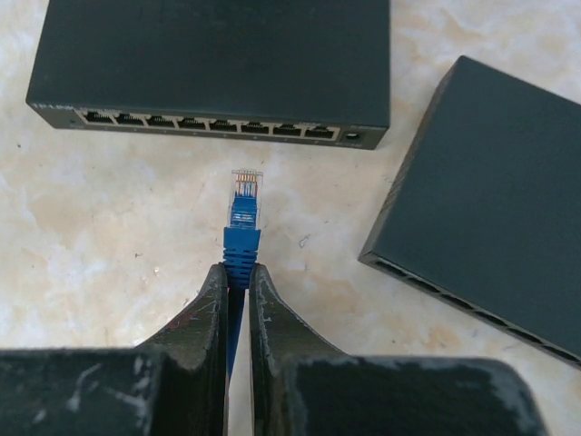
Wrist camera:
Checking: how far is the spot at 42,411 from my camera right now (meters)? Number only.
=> 0.029
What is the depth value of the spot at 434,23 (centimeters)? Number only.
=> 21.3
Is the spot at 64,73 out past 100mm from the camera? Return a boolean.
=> true
